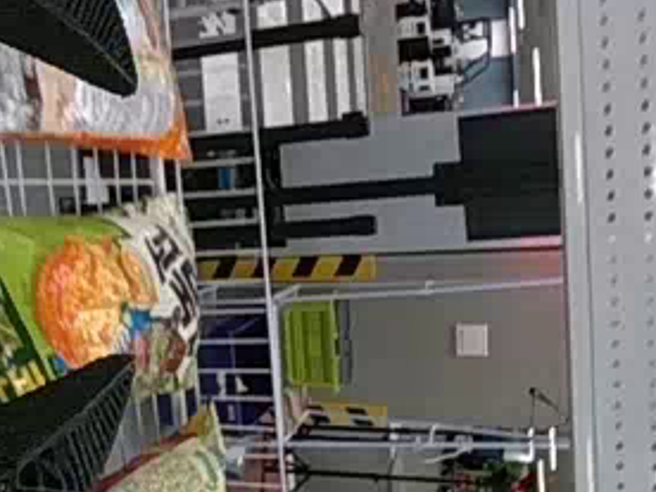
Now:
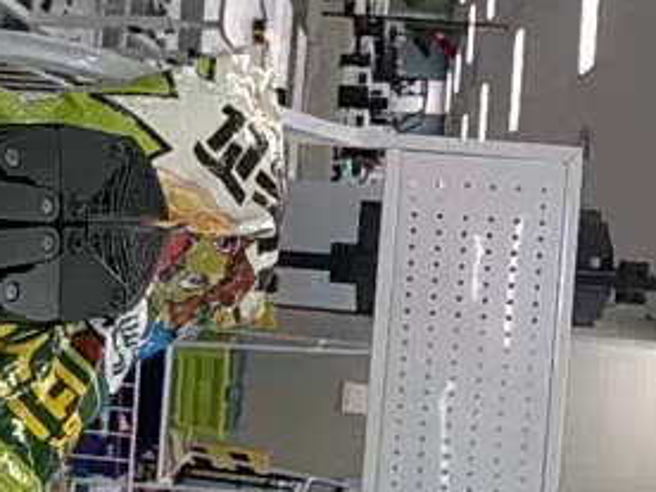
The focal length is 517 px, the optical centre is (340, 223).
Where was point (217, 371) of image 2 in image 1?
[324, 325]
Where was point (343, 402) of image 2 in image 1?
[457, 345]
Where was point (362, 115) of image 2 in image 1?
[426, 67]
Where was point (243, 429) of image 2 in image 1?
[357, 383]
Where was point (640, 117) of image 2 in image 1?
out of view
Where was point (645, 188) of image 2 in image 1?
out of view
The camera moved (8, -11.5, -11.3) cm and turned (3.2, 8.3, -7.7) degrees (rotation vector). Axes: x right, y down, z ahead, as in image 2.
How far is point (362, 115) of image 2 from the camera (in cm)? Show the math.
In image 1: (426, 67)
Lens distortion: small
Corrected for the turn = (426, 67) rotated by (-3.2, -8.3, 7.7) degrees = (367, 108)
Shift in y = 108 - 115 = -7 px, too small to triangulate
Depth ≈ 813.7 cm
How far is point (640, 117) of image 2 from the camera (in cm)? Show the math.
In image 1: out of view, so can't triangulate
Depth ≈ 294.8 cm
